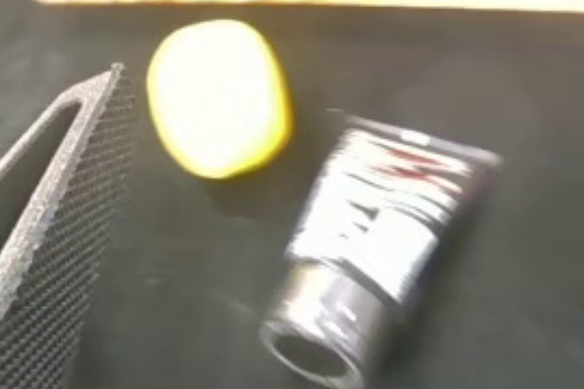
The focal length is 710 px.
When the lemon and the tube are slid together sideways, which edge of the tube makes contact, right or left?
left

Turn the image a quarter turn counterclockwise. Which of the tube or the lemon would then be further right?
the tube

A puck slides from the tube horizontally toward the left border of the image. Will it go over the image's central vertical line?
yes

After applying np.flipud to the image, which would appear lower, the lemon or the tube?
the lemon

